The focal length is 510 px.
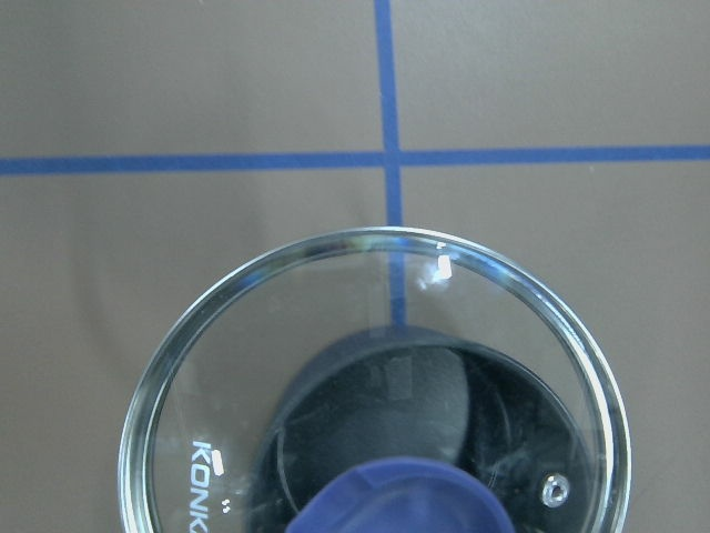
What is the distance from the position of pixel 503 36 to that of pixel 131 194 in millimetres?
254

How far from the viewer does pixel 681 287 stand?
0.350 meters

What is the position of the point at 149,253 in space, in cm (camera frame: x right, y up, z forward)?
(-12.6, 0.9, 31.6)

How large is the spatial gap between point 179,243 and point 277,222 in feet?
0.203

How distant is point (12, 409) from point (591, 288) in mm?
375

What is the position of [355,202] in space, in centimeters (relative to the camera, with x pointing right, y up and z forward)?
(0.0, 4.2, 32.7)

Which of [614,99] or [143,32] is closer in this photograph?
[143,32]

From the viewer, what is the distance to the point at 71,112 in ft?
1.011

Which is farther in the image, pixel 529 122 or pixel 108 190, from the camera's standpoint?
pixel 529 122

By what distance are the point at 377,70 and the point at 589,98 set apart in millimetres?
141

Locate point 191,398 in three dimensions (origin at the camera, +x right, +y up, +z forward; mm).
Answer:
(-78, -62, 246)

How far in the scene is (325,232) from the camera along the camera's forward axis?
1.068ft

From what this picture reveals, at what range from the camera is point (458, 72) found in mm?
329

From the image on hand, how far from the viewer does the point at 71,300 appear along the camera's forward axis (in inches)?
12.30

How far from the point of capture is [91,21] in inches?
12.08

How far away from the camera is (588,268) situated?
1.125ft

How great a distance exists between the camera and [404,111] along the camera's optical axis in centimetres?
32.7

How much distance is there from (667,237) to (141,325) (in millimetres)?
349

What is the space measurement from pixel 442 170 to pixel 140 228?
192 mm

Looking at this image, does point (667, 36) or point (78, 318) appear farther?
point (667, 36)

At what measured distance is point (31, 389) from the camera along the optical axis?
0.312 meters
